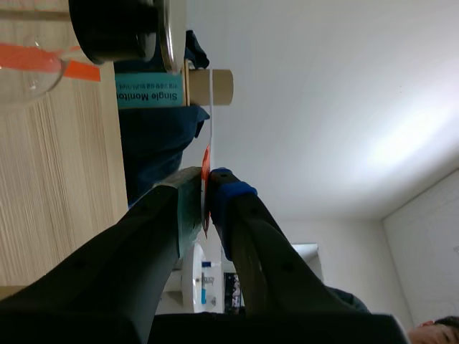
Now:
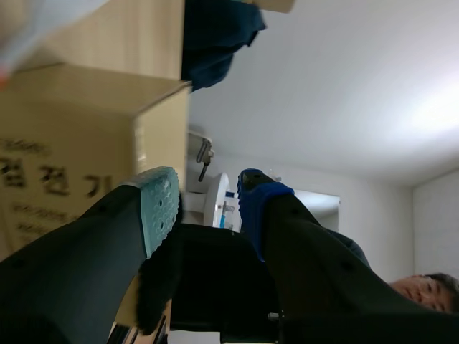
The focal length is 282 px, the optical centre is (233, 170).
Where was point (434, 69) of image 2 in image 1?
[372, 118]
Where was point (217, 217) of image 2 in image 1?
[197, 292]
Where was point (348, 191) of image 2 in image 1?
[323, 236]
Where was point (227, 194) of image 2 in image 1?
[204, 264]
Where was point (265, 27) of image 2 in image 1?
[209, 116]
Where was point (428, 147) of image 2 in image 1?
[386, 183]
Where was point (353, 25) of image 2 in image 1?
[292, 93]
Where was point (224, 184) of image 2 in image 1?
[199, 254]
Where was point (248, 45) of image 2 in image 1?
[196, 136]
